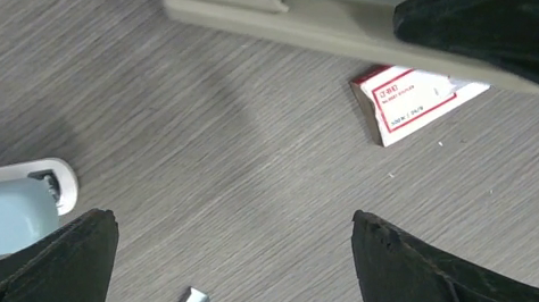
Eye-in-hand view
- In the approach direction, what's the distance between the fingertips and the small red-and-white box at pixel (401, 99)? Use inches.
- About 3.8 inches, forward only.
- What lateral offset separates the small red-and-white box from the gripper's fingertips? Use inches.
- It's 3.5 inches right.
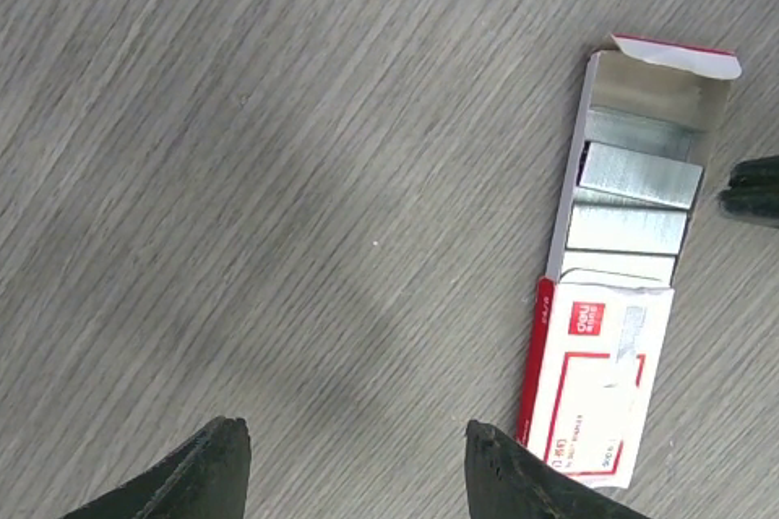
- In the approach direction, what's the distance between the fingertips and the box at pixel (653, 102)? Use inches.
- About 3.2 inches, forward only.
- What lateral offset separates the box from the gripper's fingertips? Use inches.
- It's 3.2 inches right.
